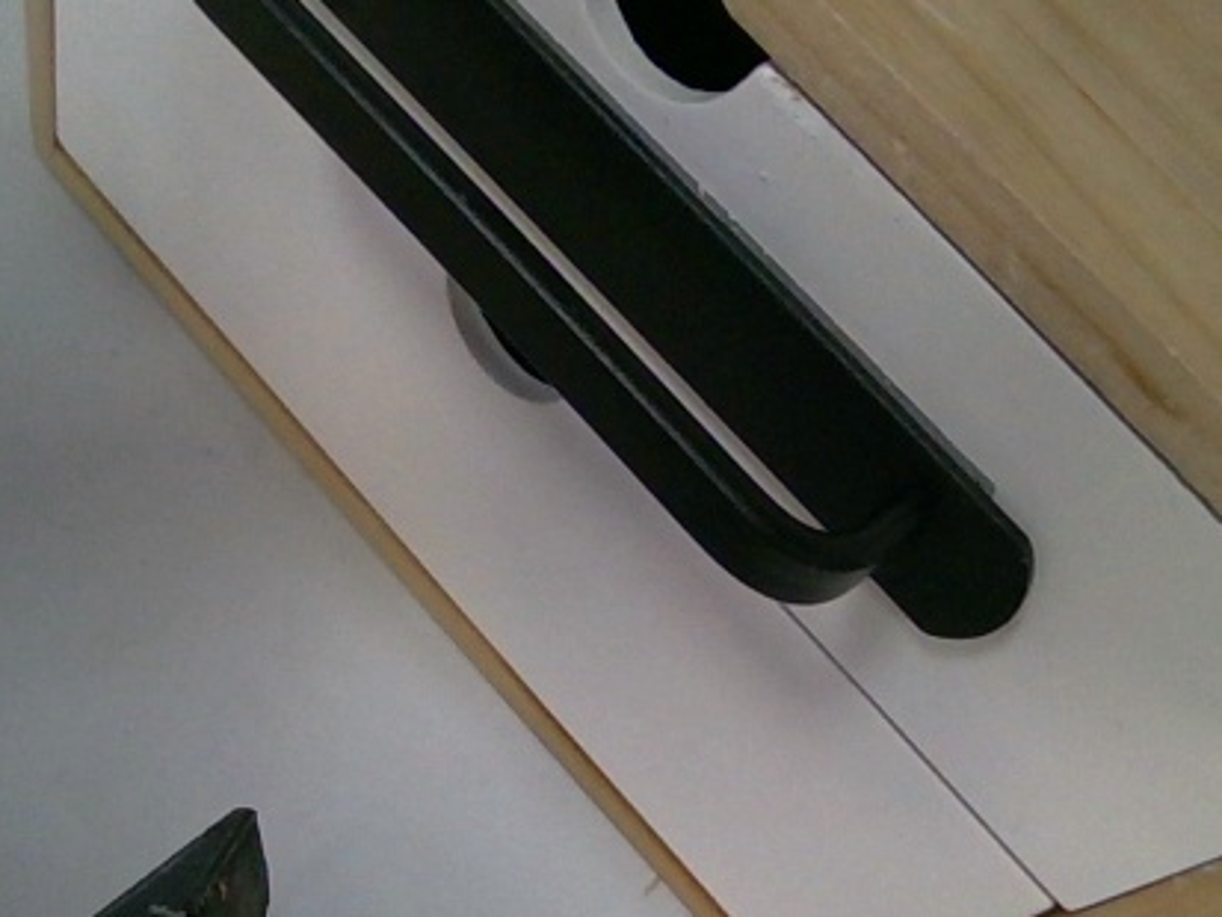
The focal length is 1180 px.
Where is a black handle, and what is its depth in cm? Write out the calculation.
Location: (418, 34)
Edges: (503, 338), (675, 171)
Size in the image = sqrt((675 - 503)^2 + (338 - 171)^2) = 240 px
Physical size ≈ 4.0 cm
Depth = focal length * physical size / size in the image = 1180 * 4.0 / 240 = 19.7 cm
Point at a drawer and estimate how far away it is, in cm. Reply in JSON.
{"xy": [841, 853], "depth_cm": 26.0}
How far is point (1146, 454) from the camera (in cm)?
16.4
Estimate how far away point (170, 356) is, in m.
0.345
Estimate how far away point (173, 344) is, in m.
0.347
